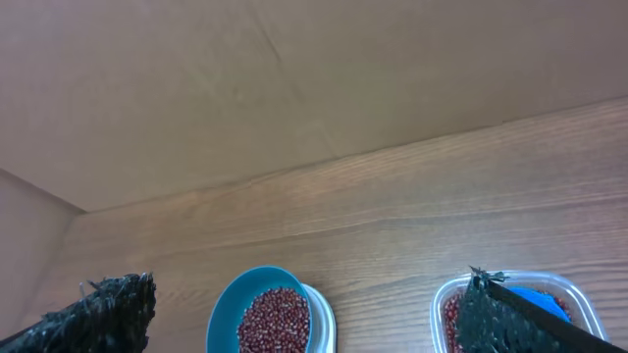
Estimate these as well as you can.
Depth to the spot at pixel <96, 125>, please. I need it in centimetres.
62.8
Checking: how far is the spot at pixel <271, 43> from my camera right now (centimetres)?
46.1
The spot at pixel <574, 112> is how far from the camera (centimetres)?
51.2
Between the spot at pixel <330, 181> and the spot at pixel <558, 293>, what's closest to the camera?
spot at pixel <558, 293>
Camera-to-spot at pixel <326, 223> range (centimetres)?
59.3
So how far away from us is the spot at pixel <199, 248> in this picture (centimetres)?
69.5
